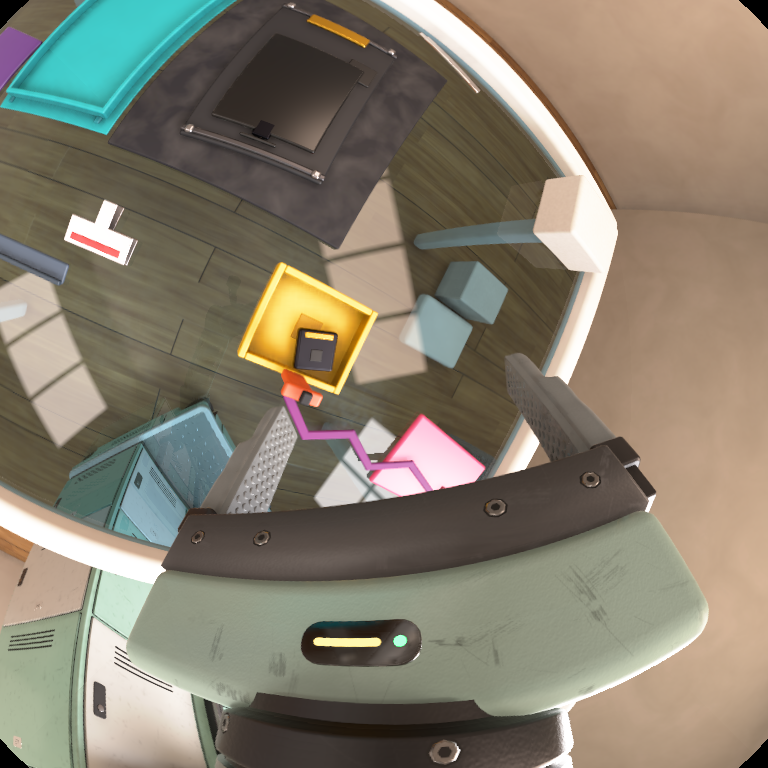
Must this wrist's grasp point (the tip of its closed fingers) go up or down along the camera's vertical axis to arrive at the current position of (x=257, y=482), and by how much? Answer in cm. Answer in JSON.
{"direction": "down", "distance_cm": 3.2}

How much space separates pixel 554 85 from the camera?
1.082 metres

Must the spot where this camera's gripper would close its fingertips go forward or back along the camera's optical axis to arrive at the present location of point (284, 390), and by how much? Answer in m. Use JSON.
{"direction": "forward", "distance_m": 0.127}

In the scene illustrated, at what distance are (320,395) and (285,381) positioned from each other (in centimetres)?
4.1

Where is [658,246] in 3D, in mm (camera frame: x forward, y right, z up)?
(1347, 1773, 888)

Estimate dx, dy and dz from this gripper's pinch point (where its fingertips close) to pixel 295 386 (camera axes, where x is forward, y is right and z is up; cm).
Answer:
(13.1, -8.7, 0.5)

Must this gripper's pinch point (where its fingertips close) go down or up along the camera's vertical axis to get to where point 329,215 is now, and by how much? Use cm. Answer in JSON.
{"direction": "up", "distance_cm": 20.0}

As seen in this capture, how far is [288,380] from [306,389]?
2.5 centimetres

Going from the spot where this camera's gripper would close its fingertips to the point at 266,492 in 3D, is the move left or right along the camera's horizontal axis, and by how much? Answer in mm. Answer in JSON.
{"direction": "left", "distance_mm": 54}

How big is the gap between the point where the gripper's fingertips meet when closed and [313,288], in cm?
24.1

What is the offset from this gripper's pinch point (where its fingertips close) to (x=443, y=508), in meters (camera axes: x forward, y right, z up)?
(-0.094, 0.007, -0.017)

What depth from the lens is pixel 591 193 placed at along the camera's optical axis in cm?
39.7

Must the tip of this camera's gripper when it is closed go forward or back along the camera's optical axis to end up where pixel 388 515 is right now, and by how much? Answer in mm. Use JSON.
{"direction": "back", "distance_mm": 92}

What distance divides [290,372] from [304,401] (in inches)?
2.53

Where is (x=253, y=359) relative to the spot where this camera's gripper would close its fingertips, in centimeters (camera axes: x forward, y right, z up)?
(16.6, -14.6, 3.4)

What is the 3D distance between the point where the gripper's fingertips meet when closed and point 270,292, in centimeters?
22.3

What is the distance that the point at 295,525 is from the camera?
63mm

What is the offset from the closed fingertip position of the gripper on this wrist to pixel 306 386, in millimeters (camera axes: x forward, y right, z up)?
(154, -82, 5)

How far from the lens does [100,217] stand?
19.4 cm

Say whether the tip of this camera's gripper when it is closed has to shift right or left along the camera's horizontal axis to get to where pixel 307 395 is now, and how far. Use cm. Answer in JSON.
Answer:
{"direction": "left", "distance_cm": 7.3}
